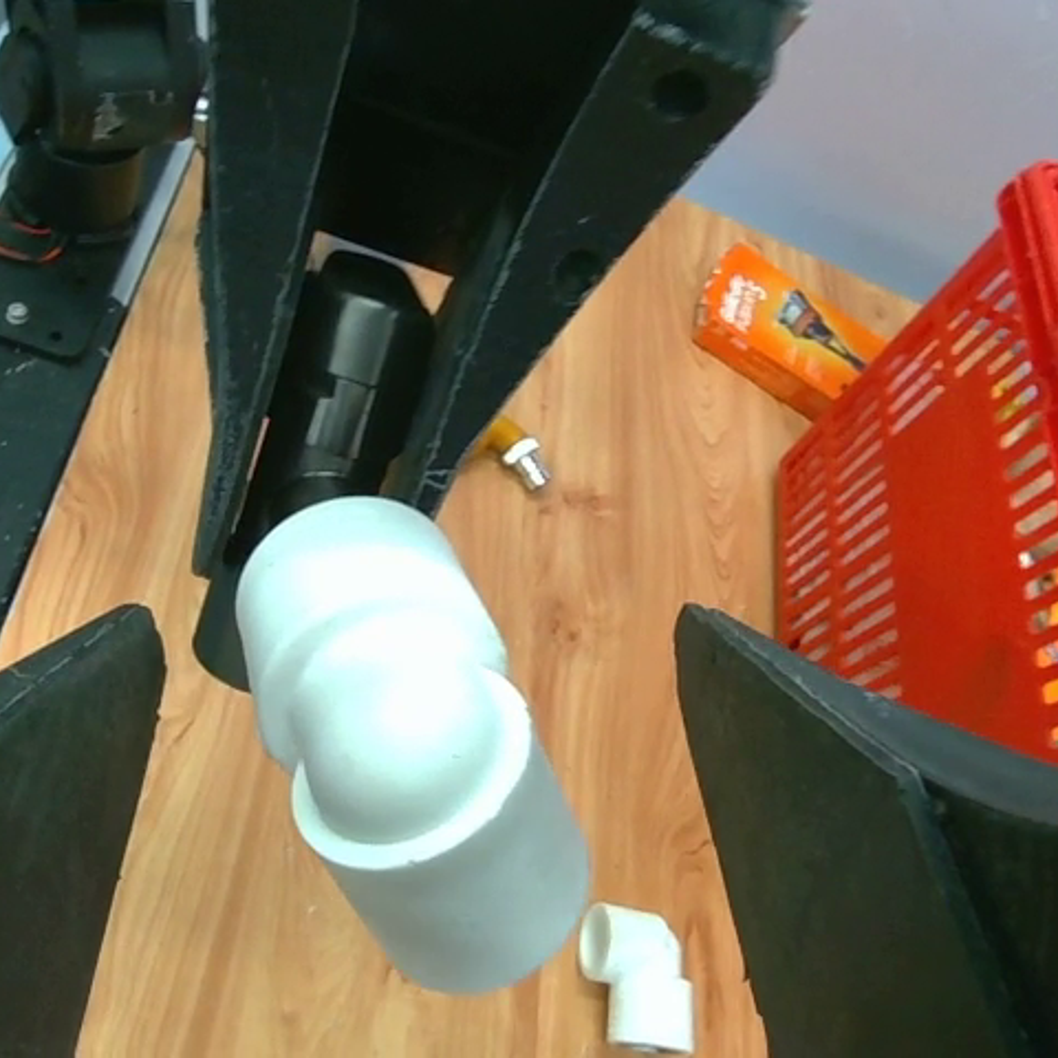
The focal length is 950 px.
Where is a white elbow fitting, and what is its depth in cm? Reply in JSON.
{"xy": [629, 957], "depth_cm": 41.8}
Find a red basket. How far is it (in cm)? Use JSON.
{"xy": [942, 483], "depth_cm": 46.4}
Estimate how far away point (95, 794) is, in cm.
11.9
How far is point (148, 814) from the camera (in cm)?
40.1
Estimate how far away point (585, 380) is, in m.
0.62
